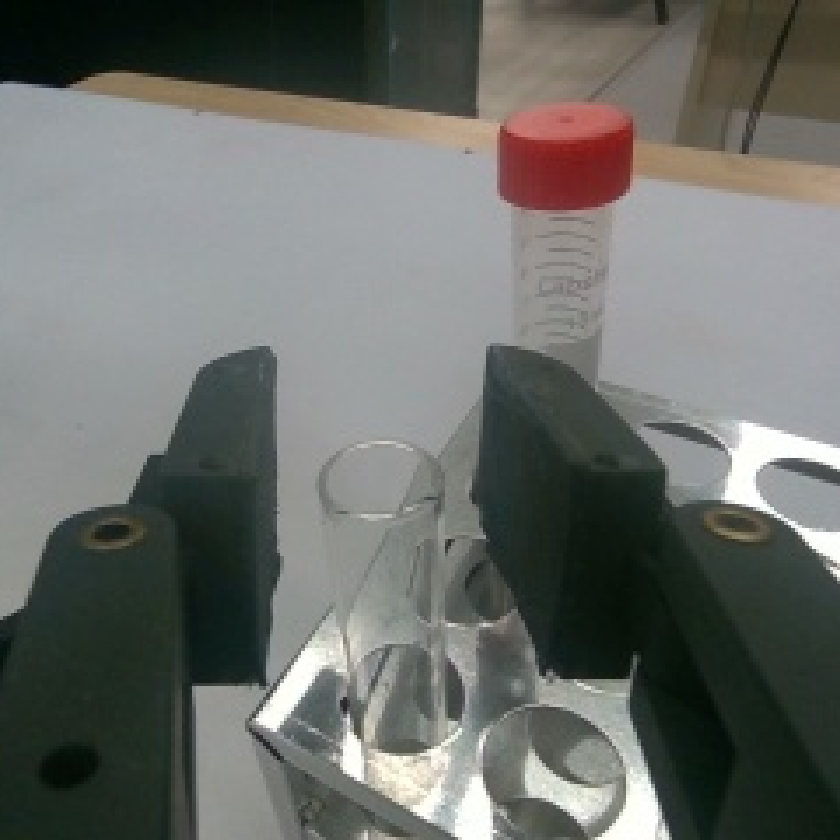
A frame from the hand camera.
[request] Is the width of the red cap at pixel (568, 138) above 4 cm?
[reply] no
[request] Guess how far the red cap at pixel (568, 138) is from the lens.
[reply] roughly 11.5 cm
